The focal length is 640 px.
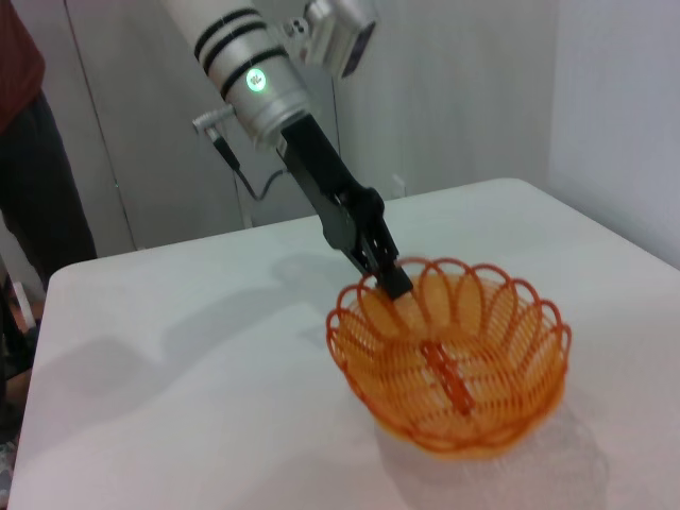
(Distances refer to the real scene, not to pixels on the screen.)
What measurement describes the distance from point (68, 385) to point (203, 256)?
23.1cm

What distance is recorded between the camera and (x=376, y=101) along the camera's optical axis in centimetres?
159.7

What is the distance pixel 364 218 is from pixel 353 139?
1484mm

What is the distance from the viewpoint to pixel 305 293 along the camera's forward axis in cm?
65.0

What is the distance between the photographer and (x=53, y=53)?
1.796 metres

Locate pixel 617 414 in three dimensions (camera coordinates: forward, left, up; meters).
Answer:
(0.476, -0.198, -0.116)

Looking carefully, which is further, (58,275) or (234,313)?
(58,275)

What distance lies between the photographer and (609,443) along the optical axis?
1.484 feet

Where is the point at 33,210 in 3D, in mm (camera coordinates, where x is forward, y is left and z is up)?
(1255, 606, 89)

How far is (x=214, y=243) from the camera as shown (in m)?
0.764

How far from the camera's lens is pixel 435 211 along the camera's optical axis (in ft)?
2.650

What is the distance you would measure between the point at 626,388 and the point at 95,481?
0.396 meters

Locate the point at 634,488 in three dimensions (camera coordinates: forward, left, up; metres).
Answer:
(0.417, -0.185, -0.149)

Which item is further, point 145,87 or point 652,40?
point 145,87

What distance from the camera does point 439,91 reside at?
1.197 m

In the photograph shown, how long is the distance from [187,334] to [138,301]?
91mm

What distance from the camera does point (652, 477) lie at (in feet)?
1.390

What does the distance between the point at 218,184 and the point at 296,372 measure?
1.636m

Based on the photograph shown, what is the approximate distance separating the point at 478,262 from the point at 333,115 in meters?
1.482

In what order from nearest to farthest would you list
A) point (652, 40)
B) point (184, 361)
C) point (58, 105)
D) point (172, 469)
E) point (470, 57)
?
point (172, 469) < point (184, 361) < point (652, 40) < point (470, 57) < point (58, 105)

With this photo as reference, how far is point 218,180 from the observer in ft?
6.856

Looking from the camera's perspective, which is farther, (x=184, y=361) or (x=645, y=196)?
(x=645, y=196)

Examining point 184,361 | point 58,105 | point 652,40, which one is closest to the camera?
point 184,361
